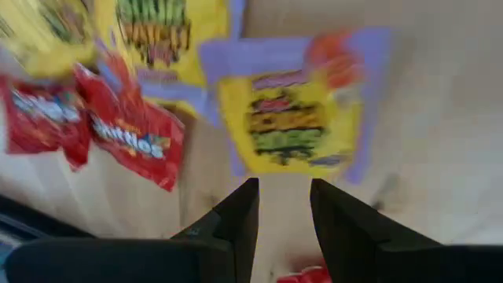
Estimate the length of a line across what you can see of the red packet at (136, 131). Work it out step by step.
True size ≈ 9.7 cm
Opposite edges: (76, 66), (177, 174)
Size in the image = sqrt((177 - 76)^2 + (174 - 66)^2) = 148 px
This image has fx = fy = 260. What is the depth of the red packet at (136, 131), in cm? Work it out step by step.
Depth = focal length * true size / size in the image = 260 * 9.7 / 148 = 17.0 cm
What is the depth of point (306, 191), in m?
0.164
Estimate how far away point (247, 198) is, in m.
0.082
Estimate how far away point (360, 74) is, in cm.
11.1
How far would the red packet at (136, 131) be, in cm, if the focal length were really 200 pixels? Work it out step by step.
Depth = focal length * true size / size in the image = 200 * 9.7 / 148 = 13.1 cm
